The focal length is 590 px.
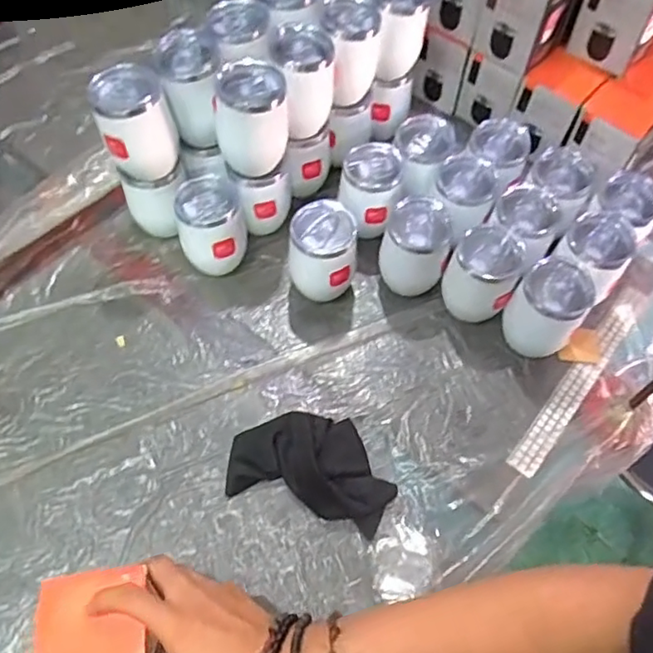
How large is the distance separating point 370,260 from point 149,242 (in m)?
0.314

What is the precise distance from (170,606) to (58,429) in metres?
0.324

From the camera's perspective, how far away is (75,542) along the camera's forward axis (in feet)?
2.082

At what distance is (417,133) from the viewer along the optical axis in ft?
2.658

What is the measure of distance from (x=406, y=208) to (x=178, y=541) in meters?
0.467

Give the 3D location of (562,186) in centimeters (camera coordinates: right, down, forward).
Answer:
(31.1, -18.5, 78.5)

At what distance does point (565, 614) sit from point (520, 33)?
2.442ft

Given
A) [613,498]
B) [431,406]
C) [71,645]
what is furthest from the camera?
[613,498]

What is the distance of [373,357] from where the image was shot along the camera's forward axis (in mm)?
749

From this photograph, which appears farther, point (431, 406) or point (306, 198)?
point (306, 198)

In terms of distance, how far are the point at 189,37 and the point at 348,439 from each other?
0.515 meters

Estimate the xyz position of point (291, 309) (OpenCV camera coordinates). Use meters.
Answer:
(-0.047, -0.023, 0.793)

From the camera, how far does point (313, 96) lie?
2.460 feet

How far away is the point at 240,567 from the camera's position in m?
0.627

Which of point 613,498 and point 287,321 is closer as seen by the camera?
point 287,321

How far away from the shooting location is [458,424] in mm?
714

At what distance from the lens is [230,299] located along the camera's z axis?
79.8 centimetres

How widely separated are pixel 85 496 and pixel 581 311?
1.980 ft

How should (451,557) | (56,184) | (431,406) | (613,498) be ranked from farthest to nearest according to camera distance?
(613,498), (56,184), (431,406), (451,557)

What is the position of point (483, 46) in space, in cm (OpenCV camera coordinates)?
(23.3, -41.5, 87.9)

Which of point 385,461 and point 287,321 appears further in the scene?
point 287,321

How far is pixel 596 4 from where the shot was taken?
823 mm

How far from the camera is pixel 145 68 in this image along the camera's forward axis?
677mm
